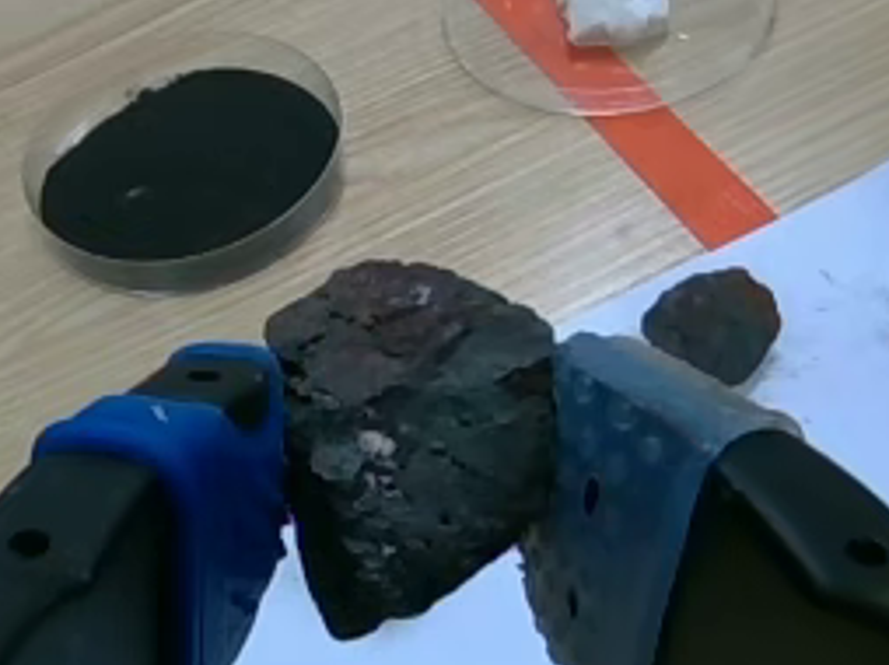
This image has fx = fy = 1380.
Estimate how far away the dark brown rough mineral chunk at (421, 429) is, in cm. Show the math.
True size ≈ 3.2 cm
Opposite edges: (399, 262), (444, 592)
Apparent size = √((444 − 399)² + (592 − 262)²) = 333 px
Depth = focal length × true size / apparent size = 1380 × 3.2 / 333 = 13.3 cm
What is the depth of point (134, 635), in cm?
10.9
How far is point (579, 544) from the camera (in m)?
0.125
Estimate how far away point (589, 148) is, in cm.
35.5
